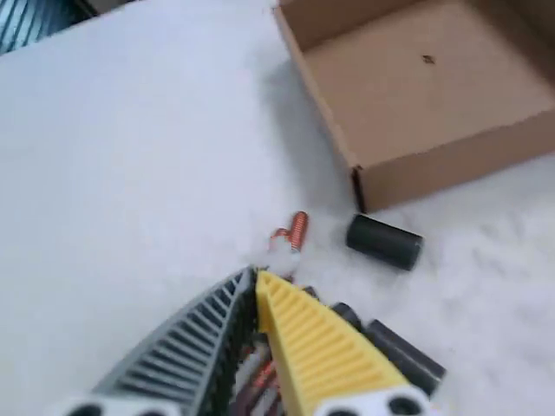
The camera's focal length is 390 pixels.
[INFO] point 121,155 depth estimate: 31.7 cm
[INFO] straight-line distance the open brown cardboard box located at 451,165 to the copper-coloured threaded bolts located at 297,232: 8.9 cm
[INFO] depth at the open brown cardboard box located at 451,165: 20.4 cm
